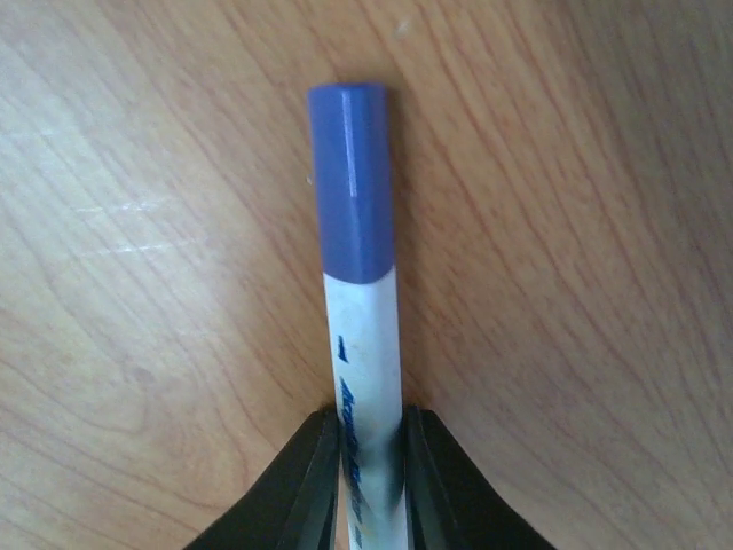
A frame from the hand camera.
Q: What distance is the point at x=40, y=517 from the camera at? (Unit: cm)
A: Its depth is about 10.2 cm.
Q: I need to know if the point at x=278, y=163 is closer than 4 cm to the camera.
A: no
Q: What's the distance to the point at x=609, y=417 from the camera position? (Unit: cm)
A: It's 9.6 cm away.
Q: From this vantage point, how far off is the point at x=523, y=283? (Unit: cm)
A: About 8.5 cm.
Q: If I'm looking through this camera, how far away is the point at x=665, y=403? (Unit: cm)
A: Its depth is about 9.5 cm.
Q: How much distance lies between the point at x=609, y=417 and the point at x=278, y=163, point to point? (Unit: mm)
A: Close to 86 mm.
